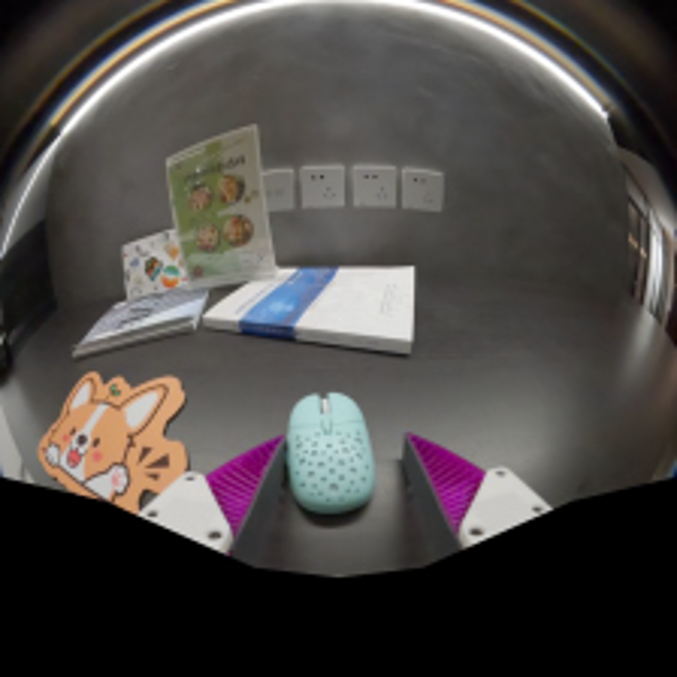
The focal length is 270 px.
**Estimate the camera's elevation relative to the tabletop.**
It's 17.7 cm up.

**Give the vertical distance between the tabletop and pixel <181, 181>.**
It's 25.2 cm up.

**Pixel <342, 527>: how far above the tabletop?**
Its height is 0.0 cm.

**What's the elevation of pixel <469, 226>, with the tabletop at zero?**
Its height is 12.0 cm.

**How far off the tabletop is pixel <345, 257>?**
It's 3.6 cm up.

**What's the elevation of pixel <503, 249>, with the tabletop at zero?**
It's 7.4 cm up.

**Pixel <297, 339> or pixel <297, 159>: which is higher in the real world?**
Pixel <297, 159> is higher.

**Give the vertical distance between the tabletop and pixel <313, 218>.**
It's 12.5 cm up.

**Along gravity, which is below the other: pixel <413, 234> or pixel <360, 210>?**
Pixel <413, 234> is lower.

